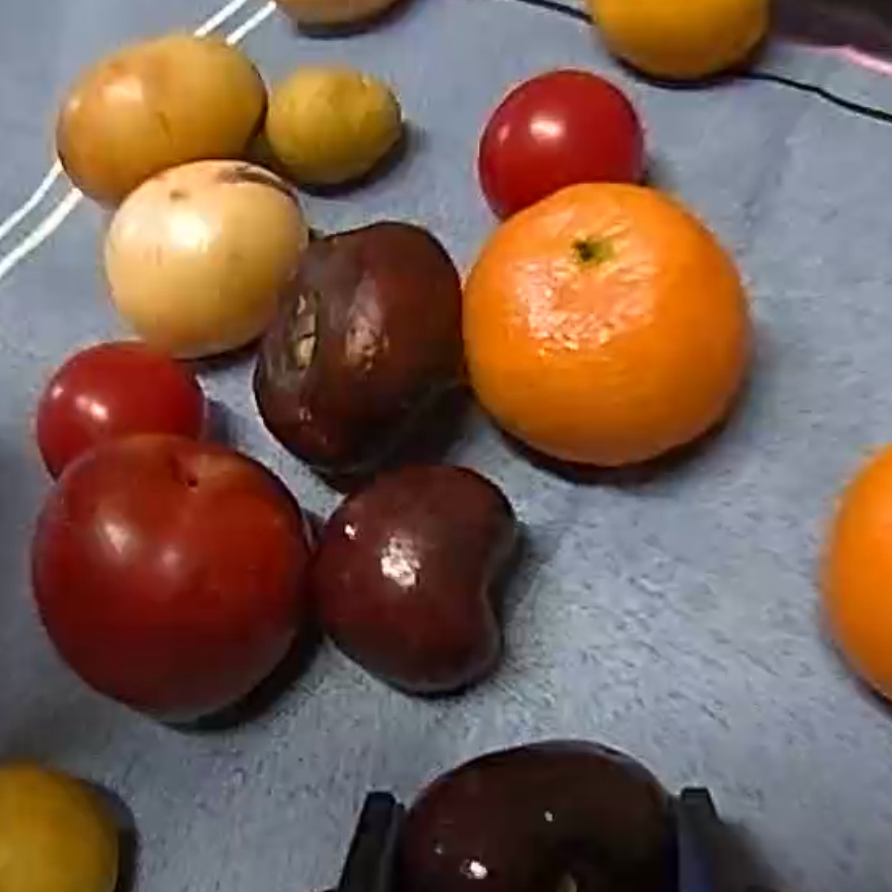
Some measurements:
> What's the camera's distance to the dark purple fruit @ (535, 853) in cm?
10.6 cm.
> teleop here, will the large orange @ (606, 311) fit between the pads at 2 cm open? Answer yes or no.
No.
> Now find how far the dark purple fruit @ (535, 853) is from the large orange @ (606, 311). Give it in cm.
7.5 cm.
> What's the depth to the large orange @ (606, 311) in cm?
13.8 cm.
